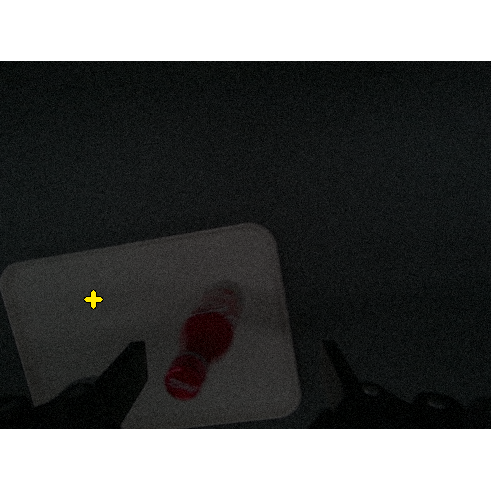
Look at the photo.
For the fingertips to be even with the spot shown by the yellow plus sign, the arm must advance 18 cm.
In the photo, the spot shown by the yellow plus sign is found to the left of the gripper.
